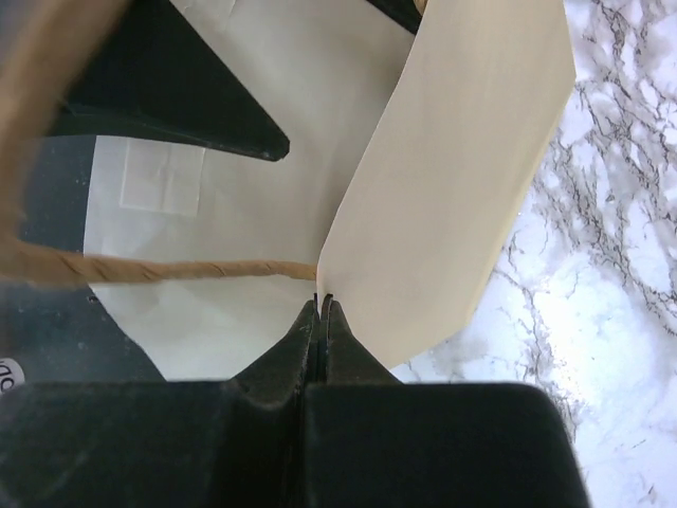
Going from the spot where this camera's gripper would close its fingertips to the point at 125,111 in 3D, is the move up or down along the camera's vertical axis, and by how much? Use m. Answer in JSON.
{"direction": "up", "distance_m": 0.070}

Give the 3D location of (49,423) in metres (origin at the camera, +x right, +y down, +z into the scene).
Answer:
(-0.023, 0.013, 0.032)

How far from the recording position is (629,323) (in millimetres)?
337

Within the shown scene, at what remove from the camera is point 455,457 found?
0.030m

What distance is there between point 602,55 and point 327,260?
35.1 centimetres

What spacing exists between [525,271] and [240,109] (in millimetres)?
286

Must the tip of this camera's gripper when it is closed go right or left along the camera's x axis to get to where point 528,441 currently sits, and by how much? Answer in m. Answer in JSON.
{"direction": "right", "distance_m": 0.020}

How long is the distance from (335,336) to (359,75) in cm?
16.7

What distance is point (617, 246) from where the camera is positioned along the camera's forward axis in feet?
1.112

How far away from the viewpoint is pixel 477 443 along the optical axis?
1.22 inches

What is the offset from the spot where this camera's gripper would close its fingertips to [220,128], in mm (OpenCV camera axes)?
(-42, -71, 17)

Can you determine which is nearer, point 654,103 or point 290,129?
point 290,129

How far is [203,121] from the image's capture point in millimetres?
162

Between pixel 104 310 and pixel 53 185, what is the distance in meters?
0.180

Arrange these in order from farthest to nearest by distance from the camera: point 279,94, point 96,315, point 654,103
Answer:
point 96,315 > point 654,103 > point 279,94

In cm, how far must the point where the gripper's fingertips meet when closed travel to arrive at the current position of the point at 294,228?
10.5

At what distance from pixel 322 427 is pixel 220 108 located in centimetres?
16.1

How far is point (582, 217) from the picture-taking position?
0.347 metres

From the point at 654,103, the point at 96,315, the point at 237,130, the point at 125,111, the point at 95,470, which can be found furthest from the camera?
the point at 96,315

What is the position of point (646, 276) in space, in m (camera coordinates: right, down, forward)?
(0.248, 0.017, 0.333)

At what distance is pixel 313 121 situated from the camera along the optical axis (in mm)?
235

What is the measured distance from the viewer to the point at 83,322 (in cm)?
53.5

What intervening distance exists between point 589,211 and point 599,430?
18.5 centimetres

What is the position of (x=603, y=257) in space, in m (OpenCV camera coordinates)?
(0.218, 0.001, 0.343)

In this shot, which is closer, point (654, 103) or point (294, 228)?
point (294, 228)

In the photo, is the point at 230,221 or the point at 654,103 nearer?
the point at 230,221

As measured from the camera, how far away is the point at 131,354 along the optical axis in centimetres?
50.5
